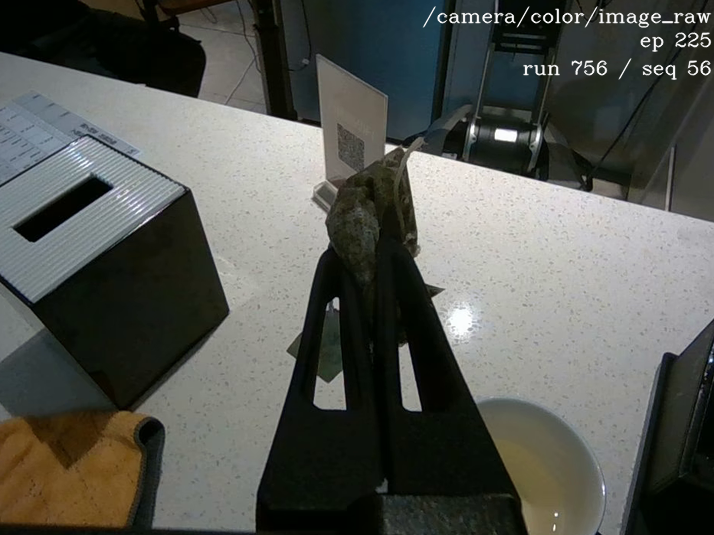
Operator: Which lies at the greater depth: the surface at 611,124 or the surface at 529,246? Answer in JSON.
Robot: {"result": "surface at 611,124"}
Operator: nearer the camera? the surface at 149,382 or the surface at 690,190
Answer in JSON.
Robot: {"result": "surface at 149,382"}
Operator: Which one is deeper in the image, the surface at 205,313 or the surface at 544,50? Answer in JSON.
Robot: {"result": "surface at 544,50"}
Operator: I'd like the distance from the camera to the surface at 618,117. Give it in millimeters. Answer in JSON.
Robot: {"result_mm": 1635}
